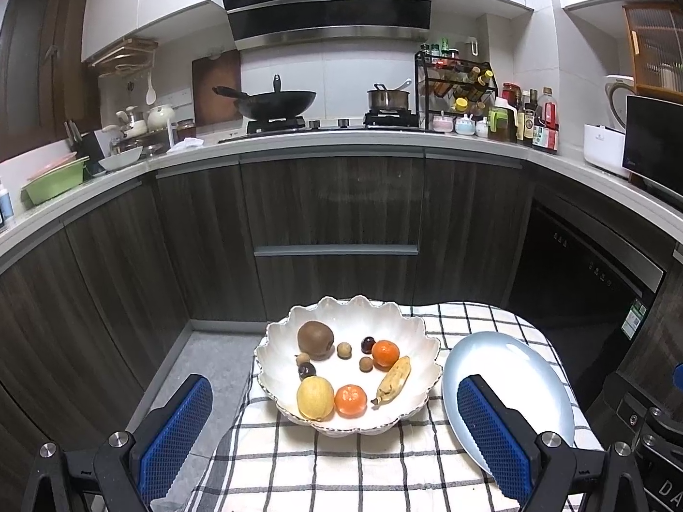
### Can I get the width of the kiwi seen at column 315, row 338? [mm] Just the number.
65

### Is the kiwi seen at column 315, row 338 nearer to the camera than the checked cloth, or the other way round?
checked cloth

### Say the depth of the dark purple fruit seen at column 309, row 368. [mm] Just the number.
469

### So how far away from us is the lemon in this picture? [mm] Just the number.
389

